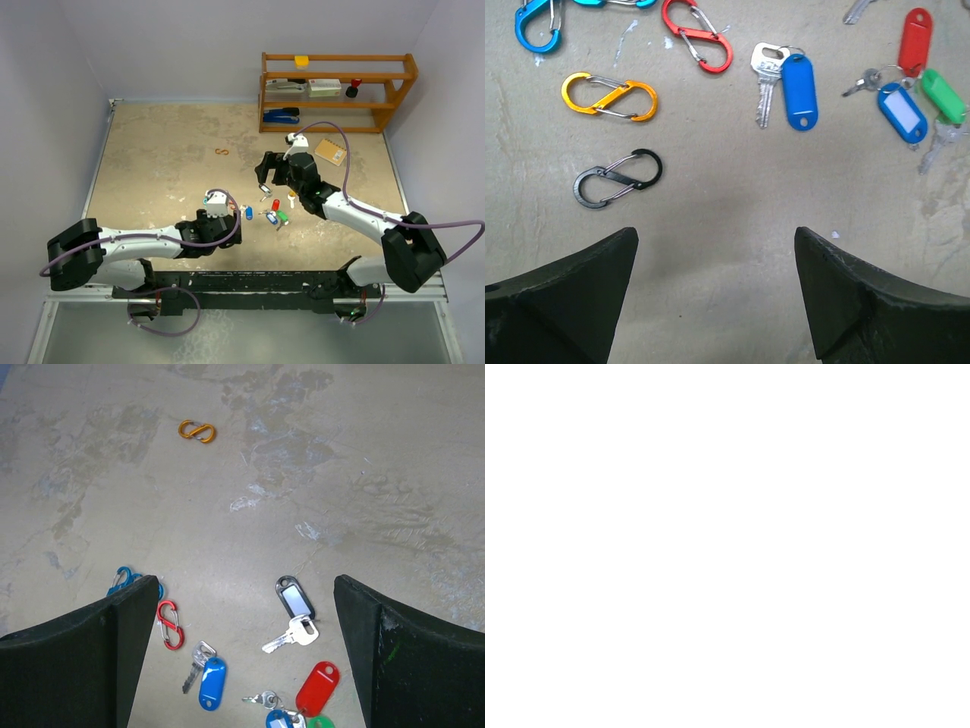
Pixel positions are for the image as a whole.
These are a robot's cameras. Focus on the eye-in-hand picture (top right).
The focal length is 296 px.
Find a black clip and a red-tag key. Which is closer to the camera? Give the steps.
Black clip: pixel (618, 178), depth ≈ 16.9 cm
Red-tag key: pixel (915, 42), depth ≈ 20.6 cm
Depths: 16.9 < 20.6
Closer: black clip
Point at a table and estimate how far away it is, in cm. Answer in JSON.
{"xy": [735, 189], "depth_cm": 18.7}
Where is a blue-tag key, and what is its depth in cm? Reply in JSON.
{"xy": [798, 91], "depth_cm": 18.8}
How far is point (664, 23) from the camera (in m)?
0.171
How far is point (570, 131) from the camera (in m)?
0.165
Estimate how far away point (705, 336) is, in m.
0.188
